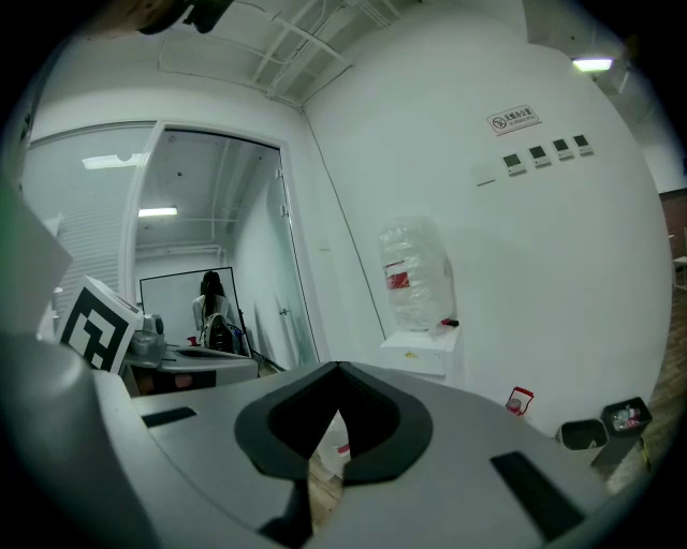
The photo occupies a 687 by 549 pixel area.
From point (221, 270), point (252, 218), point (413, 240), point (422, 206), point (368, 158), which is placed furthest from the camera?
point (252, 218)

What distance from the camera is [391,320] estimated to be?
0.895m

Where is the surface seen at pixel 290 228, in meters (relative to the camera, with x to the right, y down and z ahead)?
(-0.347, -0.314, 1.016)

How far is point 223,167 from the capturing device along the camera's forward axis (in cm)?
197.8

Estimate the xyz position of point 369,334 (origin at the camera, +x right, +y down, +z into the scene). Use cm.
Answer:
(17.1, 37.1, 100.4)

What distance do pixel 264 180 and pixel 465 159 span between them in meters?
2.261

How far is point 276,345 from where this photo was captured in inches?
82.10

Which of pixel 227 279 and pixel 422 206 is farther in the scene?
pixel 227 279

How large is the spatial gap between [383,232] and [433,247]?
20.8 centimetres

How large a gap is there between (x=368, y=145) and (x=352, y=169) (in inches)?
7.43

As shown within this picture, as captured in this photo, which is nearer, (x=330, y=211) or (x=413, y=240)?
(x=413, y=240)

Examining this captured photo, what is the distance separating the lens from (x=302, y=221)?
105.2cm

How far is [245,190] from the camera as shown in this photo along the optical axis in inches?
102.62

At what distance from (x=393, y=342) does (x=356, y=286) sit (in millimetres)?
470

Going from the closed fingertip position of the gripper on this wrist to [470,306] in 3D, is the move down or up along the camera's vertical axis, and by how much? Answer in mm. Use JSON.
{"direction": "down", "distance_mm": 82}

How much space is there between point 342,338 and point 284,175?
1238 millimetres

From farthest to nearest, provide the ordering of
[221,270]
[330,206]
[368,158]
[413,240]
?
1. [221,270]
2. [330,206]
3. [368,158]
4. [413,240]

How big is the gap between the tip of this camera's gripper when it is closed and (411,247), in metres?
0.541

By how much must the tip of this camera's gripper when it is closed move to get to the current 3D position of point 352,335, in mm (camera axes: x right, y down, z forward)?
(74, 362, 1001)

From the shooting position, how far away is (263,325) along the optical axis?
236.0 cm

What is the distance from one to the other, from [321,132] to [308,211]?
2.491 feet

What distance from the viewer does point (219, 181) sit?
7.145 feet

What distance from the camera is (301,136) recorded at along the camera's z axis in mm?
1163

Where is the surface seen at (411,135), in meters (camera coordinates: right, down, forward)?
(0.370, -0.763, 0.674)

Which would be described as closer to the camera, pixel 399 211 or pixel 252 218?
pixel 399 211

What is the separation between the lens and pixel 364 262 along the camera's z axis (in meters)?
0.977

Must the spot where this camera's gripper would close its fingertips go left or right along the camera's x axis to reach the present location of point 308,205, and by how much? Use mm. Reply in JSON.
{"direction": "left", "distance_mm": 242}
